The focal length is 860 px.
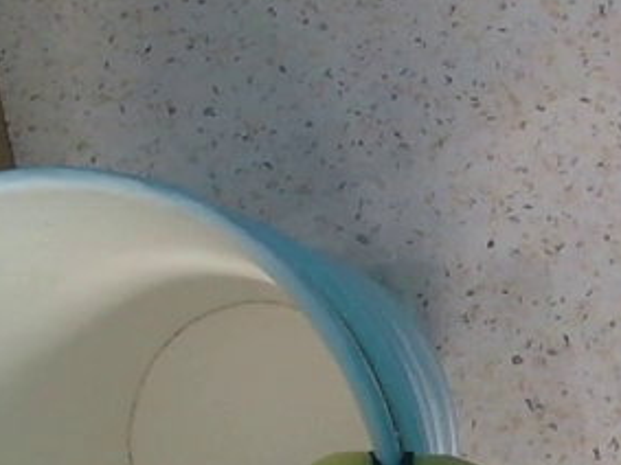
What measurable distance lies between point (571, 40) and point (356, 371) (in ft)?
0.762

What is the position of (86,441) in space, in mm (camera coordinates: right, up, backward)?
(-42, -39, -168)

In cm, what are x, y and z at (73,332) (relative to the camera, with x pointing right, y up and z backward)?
(-4.0, -1.7, -15.3)

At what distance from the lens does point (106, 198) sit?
10.6 centimetres

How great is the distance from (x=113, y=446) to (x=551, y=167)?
17.8cm

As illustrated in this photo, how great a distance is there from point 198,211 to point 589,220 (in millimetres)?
215

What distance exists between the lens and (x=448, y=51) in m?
0.299

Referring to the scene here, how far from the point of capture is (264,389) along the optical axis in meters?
0.184

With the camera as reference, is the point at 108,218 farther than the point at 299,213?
No

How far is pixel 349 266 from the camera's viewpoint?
301mm

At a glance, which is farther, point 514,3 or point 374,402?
point 514,3

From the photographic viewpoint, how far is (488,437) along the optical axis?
288 millimetres

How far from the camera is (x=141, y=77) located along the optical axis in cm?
32.4

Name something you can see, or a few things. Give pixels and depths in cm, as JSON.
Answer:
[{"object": "top cup", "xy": [7, 393], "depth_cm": 14.6}]

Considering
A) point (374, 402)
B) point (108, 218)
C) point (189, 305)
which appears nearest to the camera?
point (374, 402)

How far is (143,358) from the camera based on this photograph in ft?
0.587

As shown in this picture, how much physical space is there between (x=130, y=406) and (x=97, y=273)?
49 millimetres

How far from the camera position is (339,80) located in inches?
12.09
